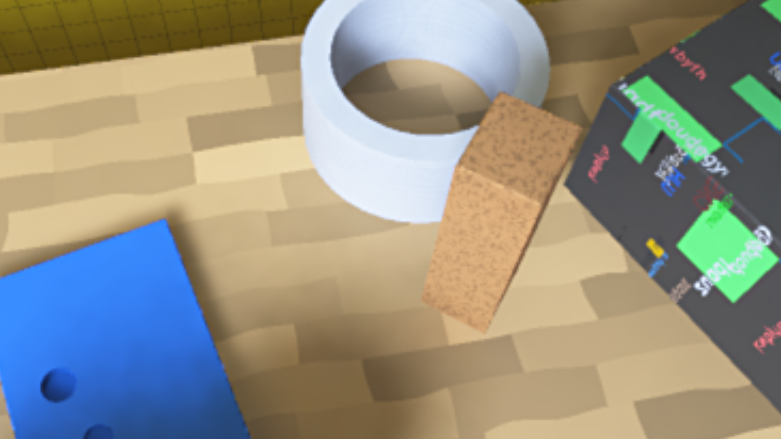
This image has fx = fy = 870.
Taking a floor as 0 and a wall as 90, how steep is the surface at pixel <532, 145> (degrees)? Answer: about 0°
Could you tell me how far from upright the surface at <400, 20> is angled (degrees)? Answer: about 0°
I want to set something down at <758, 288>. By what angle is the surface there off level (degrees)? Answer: about 90°
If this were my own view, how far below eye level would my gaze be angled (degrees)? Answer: about 61°
